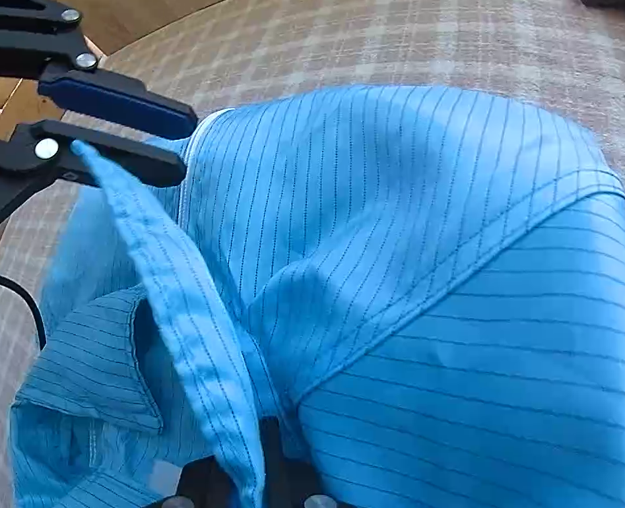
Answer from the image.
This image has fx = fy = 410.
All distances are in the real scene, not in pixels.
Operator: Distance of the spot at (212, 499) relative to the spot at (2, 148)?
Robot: ~0.117 metres
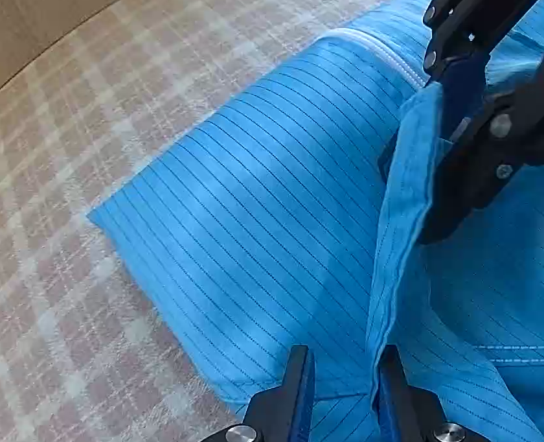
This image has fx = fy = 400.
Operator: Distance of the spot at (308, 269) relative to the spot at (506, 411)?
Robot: ~0.081 metres
